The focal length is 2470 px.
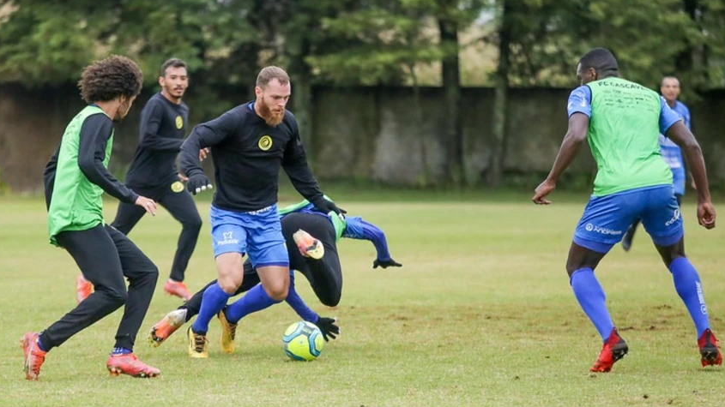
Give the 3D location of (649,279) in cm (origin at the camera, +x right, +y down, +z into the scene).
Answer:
(318, 85, 2742)

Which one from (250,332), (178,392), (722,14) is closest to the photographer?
(178,392)

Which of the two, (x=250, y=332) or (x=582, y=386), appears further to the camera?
(x=250, y=332)

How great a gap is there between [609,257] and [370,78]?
115 ft

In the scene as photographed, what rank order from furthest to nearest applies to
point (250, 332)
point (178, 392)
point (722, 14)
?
point (722, 14) → point (250, 332) → point (178, 392)

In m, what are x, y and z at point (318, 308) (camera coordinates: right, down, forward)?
(-0.41, 0.99, 23.05)

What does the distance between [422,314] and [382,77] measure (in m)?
45.4

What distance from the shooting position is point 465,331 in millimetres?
19844

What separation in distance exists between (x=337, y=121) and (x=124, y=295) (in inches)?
2241

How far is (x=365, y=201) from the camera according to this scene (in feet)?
197

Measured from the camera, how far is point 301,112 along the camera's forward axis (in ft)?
233

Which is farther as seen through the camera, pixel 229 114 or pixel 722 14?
pixel 722 14

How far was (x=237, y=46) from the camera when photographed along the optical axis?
236 feet

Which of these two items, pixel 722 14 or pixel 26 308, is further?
pixel 722 14

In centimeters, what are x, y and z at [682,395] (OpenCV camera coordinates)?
(181, 109, 1395)

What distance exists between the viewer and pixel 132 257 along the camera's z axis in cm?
1614

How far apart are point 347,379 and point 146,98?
58.8 metres

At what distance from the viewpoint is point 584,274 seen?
1622cm

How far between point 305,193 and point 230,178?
2.82ft

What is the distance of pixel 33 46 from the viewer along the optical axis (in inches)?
2714

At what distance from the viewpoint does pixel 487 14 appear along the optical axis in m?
68.5

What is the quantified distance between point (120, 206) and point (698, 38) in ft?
138

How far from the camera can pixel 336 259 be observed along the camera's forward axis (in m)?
18.2
